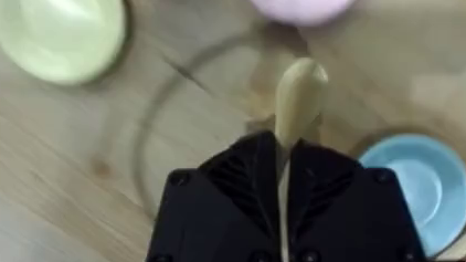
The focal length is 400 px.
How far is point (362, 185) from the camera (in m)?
0.140
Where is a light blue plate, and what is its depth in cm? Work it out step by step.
Location: (424, 180)
Endpoints: (394, 137), (461, 231)
Apparent size = √((461 − 394)² + (231 − 137)²) = 115 px
Physical size ≈ 7.5 cm
Depth = focal length × physical size / apparent size = 400 × 7.5 / 115 = 26.1 cm
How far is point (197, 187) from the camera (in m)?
0.139
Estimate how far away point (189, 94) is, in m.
0.254
